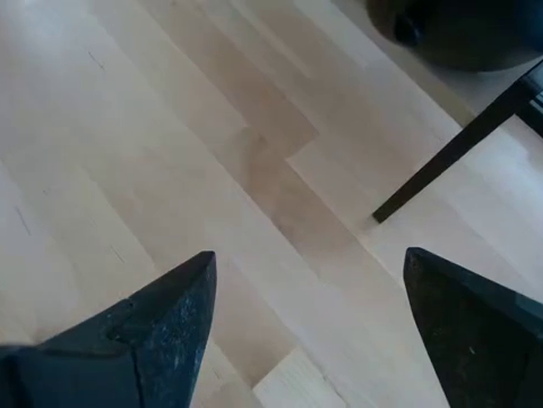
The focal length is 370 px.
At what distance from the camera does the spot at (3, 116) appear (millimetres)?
317
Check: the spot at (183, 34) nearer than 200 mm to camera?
no
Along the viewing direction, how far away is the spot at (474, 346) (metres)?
0.074
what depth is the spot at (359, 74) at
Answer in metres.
0.382
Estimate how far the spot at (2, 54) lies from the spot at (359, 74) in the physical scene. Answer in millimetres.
341
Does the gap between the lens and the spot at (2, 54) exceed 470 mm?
no
